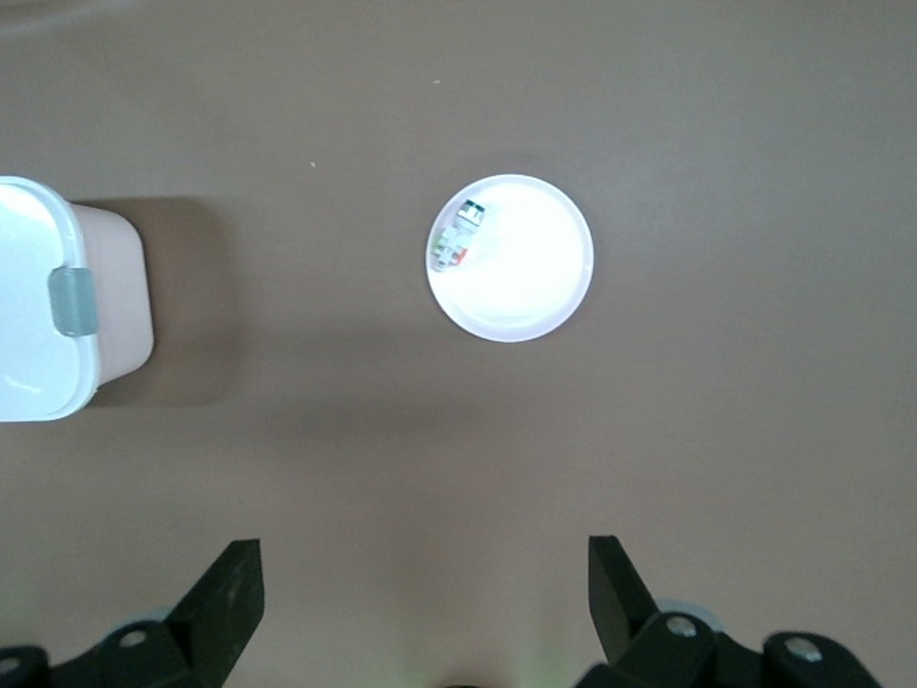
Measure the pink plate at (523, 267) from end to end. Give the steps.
True span ≈ 18.7 cm
Endpoints: (426, 258), (593, 258)
Apparent span = 593 − 426 = 167 px
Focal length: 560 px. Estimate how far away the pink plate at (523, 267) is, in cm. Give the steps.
Distance from the camera = focal length × true span / apparent span = 560 × 18.7 / 167 = 62.7 cm
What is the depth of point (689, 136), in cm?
59.4
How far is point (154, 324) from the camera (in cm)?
68.9
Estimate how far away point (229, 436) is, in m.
0.703
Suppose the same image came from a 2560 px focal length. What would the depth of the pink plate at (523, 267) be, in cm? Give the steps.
Distance from the camera = focal length × true span / apparent span = 2560 × 18.7 / 167 = 286.7 cm
